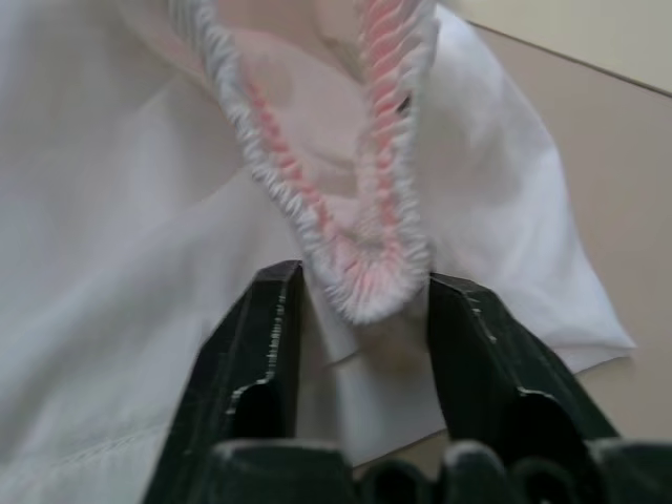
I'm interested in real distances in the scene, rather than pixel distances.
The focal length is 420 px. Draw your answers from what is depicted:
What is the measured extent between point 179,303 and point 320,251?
0.04 m

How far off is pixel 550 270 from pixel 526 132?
0.188ft

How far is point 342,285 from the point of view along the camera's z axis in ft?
0.26

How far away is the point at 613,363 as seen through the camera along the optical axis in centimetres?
11.1

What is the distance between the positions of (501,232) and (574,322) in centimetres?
3.3

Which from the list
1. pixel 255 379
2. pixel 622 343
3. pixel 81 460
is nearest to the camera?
pixel 255 379

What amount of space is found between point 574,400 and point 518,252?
7.0 centimetres

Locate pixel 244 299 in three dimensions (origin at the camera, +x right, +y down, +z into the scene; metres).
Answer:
(-0.015, 0.009, 0.074)

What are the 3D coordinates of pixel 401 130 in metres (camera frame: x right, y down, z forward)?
(0.013, -0.022, 0.078)

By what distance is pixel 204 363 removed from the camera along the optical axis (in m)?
0.06

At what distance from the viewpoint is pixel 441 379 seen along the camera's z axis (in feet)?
0.26

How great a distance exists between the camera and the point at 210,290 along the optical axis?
0.326ft

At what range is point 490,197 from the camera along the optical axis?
13.7cm

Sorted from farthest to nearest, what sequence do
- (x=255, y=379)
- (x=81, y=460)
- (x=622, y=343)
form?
(x=622, y=343), (x=81, y=460), (x=255, y=379)

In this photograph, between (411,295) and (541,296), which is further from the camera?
(541,296)

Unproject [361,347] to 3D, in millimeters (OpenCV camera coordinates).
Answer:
(7, 23, 98)

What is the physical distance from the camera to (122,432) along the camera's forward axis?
8.4 centimetres

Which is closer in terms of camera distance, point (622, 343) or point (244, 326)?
point (244, 326)

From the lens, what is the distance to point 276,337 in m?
0.07

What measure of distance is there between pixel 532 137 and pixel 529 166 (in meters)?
0.01

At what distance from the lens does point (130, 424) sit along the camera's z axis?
85 mm

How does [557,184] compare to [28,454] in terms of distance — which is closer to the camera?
[28,454]

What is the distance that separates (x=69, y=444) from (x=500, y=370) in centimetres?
8.3
